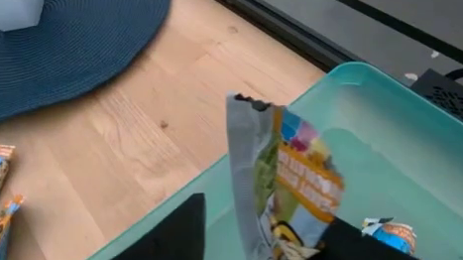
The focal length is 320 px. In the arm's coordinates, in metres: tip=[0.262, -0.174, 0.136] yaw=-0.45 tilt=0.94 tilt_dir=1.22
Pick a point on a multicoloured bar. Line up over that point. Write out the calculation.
Multicoloured bar: pixel (290, 208)
Spot straight below the gripper: (244, 205)
Gap right in the picture ≈ 0.012 m
Gap up in the picture ≈ -0.013 m
Picture right, in the arm's axes = (cos(yaw), sin(yaw)) = (cos(-0.45), sin(-0.45)) = (0.900, -0.435)
Picture up, in the arm's axes = (-sin(yaw), cos(yaw)) = (0.435, 0.900)
Move = gap right × picture right + gap up × picture up = 0.012 × (0.900, -0.435) + (-0.013) × (0.435, 0.900) = (0.005, -0.017) m
Goal = tip + move = (0.262, -0.174) + (0.005, -0.017) = (0.267, -0.191) m
Distance to move = √(0.005² + (-0.017)²) = 0.018 m
Lined up already (within 0.02 m)? 0.018 < 0.02, so yes
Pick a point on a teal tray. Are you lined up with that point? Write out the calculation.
Teal tray: pixel (449, 149)
Spot straight below the gripper: (244, 205)
Gap right in the picture ≈ 0.145 m
Gap up in the picture ≈ 0.082 m
Picture right, in the arm's axes = (cos(yaw), sin(yaw)) = (cos(-0.45), sin(-0.45)) = (0.900, -0.435)
Picture up, in the arm's axes = (-sin(yaw), cos(yaw)) = (0.435, 0.900)
Move = gap right × picture right + gap up × picture up = 0.145 × (0.900, -0.435) + 0.082 × (0.435, 0.900) = (0.166, 0.011) m
Goal = tip + move = (0.262, -0.174) + (0.166, 0.011) = (0.428, -0.163) m
Distance to move = √(0.166² + 0.011²) = 0.166 m
Lined up (within 0.02 m)? 0.166 ≥ 0.02, so no
